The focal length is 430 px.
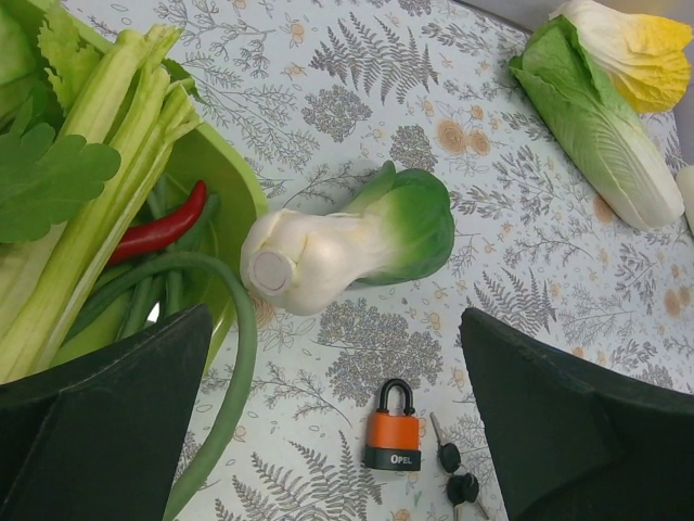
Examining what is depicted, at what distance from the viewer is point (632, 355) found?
538 mm

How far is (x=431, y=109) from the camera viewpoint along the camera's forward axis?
1.498 ft

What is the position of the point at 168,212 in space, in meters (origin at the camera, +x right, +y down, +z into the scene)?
(-0.118, -0.036, 0.295)

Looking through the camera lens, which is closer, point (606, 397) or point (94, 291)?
point (606, 397)

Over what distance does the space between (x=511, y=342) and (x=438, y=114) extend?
1.317ft

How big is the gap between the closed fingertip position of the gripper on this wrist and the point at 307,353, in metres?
0.20

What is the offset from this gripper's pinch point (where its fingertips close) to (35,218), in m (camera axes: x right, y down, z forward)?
(-0.127, -0.037, 0.029)

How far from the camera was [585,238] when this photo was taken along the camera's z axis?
0.54 meters

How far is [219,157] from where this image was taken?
0.26 meters

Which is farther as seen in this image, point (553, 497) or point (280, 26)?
point (280, 26)

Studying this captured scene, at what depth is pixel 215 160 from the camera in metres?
0.27

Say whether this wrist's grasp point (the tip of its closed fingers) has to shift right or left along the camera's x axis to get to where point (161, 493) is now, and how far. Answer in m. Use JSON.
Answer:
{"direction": "left", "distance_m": 0.045}

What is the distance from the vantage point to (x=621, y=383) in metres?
0.08

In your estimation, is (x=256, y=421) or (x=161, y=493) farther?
(x=256, y=421)

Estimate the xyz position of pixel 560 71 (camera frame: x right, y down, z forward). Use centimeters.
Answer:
(25.3, -22.1, 48.1)

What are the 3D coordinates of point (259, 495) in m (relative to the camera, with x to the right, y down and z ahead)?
(-0.057, 0.168, 0.307)

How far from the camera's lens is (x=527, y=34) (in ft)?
1.87

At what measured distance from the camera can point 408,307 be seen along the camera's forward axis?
15.58 inches

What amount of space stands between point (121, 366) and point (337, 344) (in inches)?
10.75

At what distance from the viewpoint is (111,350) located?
100 millimetres

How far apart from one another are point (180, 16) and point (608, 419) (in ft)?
1.32

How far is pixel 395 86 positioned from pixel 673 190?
0.38m

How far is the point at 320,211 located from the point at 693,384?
1.958ft

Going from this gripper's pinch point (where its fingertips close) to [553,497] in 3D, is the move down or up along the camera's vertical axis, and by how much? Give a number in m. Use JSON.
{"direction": "down", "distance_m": 0.029}

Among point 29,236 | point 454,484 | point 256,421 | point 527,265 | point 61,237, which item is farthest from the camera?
point 527,265

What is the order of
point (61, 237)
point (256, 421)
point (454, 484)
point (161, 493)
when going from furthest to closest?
point (454, 484)
point (256, 421)
point (61, 237)
point (161, 493)

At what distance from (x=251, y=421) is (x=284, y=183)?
19.2 centimetres
